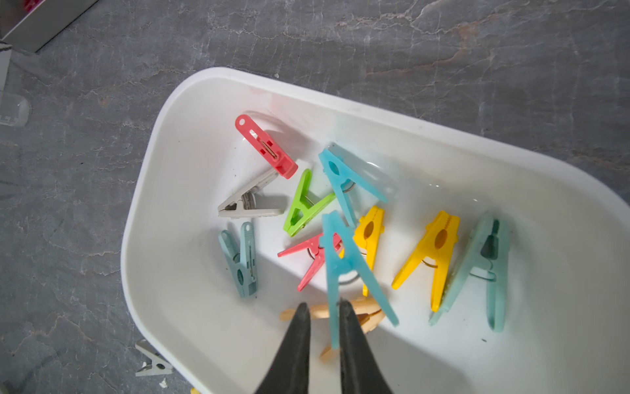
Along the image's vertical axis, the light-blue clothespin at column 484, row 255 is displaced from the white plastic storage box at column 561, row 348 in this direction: up.
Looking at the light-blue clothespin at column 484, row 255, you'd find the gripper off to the left in this shot.
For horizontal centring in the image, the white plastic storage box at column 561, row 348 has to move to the left.
